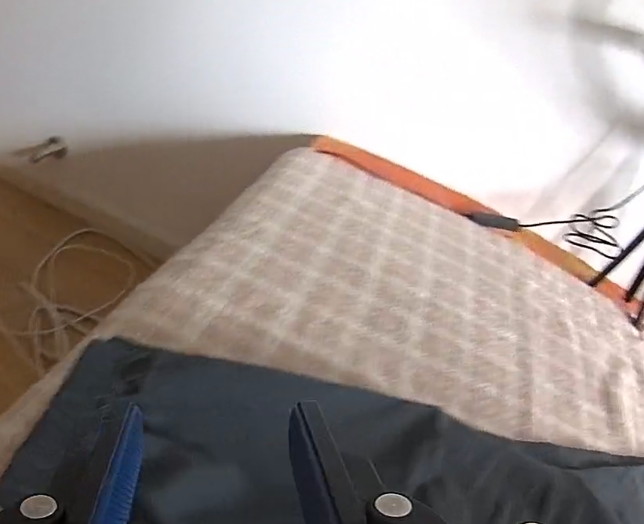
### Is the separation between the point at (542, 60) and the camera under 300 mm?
no

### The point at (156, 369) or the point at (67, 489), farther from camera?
point at (156, 369)

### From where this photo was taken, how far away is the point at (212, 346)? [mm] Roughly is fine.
301

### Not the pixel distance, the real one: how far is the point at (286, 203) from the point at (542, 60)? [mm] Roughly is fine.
399

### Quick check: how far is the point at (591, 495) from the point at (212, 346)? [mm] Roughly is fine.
311

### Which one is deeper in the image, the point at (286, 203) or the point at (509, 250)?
point at (509, 250)

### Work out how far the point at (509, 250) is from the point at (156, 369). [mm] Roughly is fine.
448

